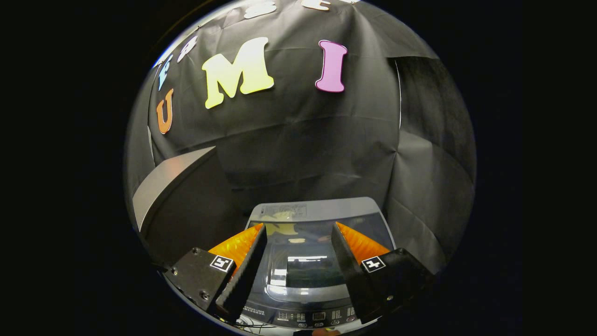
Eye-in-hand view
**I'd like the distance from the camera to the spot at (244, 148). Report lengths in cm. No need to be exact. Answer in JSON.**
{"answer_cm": 63}

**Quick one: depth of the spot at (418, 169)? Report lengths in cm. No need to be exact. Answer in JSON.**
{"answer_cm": 49}

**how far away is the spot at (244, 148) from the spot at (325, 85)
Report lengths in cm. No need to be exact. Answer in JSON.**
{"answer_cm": 47}

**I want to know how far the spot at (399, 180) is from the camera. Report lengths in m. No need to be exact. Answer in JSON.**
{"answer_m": 0.60}

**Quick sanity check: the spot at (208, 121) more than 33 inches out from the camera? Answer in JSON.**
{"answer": false}

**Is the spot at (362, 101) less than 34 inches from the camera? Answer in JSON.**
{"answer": true}

